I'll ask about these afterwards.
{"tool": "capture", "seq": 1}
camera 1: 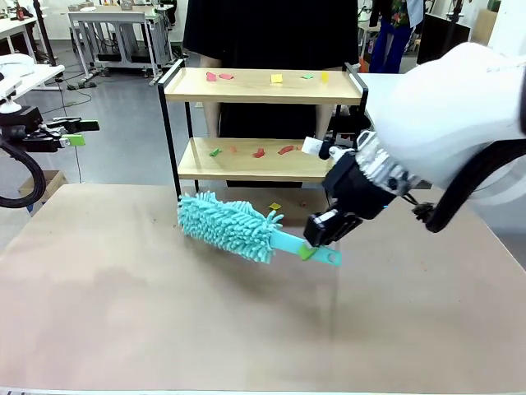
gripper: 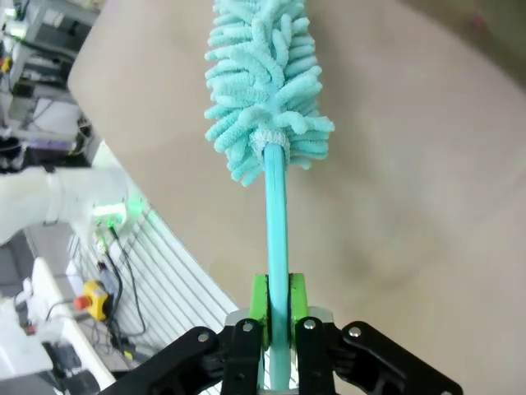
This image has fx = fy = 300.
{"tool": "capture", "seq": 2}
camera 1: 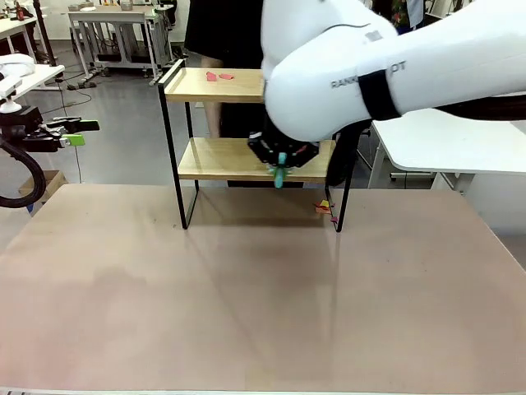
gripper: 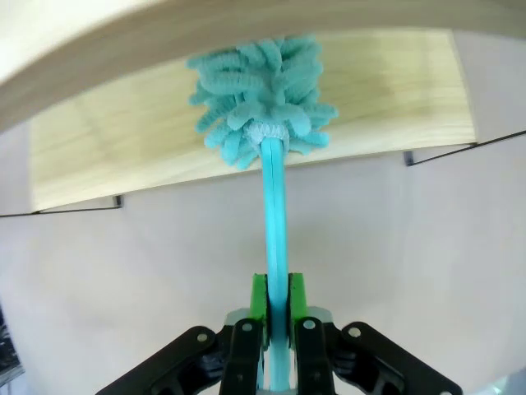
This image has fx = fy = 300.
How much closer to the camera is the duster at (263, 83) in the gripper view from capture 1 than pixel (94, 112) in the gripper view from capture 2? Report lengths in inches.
3.1
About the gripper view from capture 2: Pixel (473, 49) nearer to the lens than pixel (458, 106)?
no
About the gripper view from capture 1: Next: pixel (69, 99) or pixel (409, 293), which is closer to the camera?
pixel (409, 293)
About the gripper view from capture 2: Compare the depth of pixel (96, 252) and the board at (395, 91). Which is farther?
pixel (96, 252)
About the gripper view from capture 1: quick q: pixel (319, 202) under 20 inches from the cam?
yes
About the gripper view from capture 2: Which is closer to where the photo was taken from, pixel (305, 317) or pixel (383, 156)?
pixel (305, 317)
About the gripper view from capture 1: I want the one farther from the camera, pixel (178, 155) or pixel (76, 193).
pixel (76, 193)
